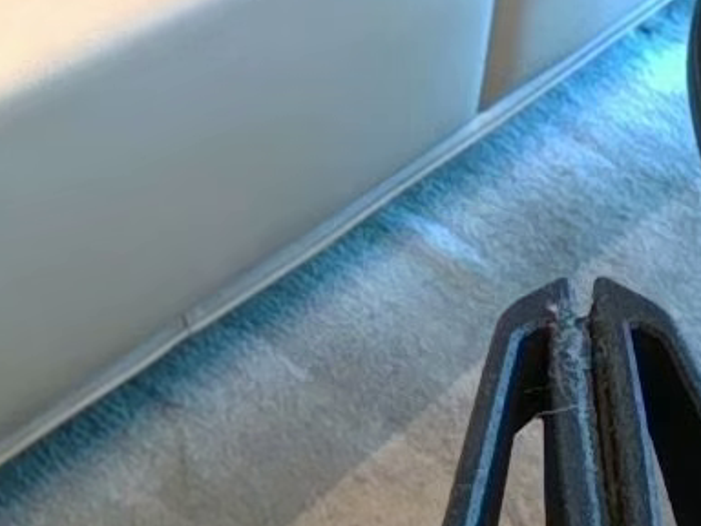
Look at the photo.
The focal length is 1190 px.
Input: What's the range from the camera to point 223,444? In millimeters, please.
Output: 1060 millimeters.
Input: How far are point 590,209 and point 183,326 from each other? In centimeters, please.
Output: 53.7 centimeters.
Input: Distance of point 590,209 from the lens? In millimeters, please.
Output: 1313 millimeters.
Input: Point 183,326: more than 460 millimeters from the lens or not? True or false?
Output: True.
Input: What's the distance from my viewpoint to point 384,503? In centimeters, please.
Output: 101.1 centimeters.
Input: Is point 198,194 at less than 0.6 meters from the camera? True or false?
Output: False.
